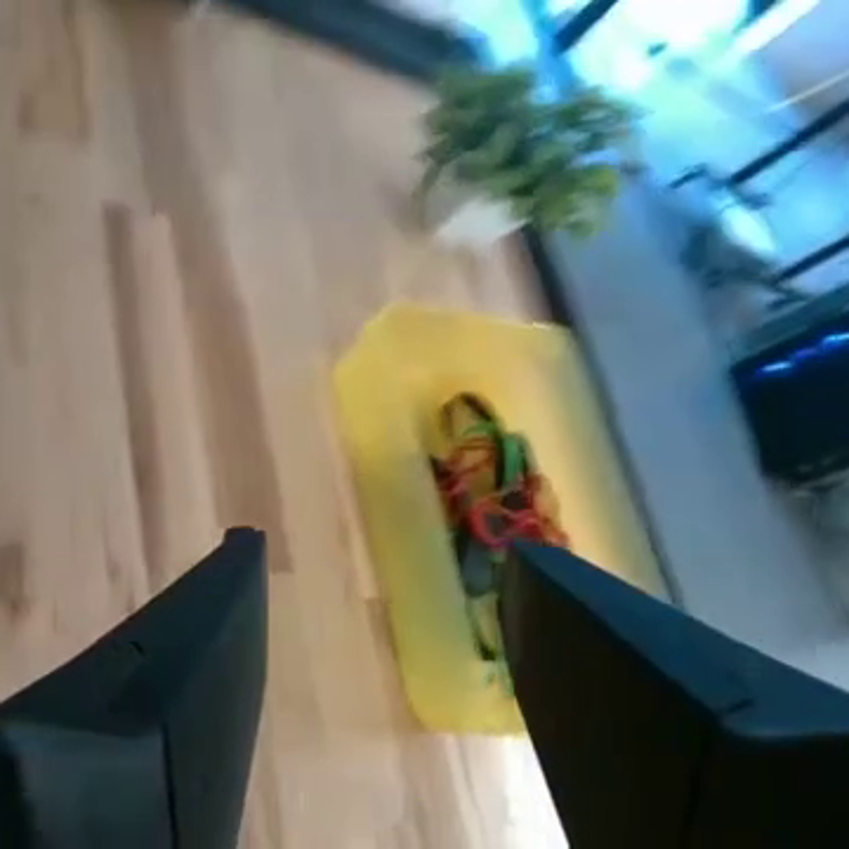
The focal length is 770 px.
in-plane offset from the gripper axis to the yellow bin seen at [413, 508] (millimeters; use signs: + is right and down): [+38, +139]
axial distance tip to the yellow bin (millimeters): 291
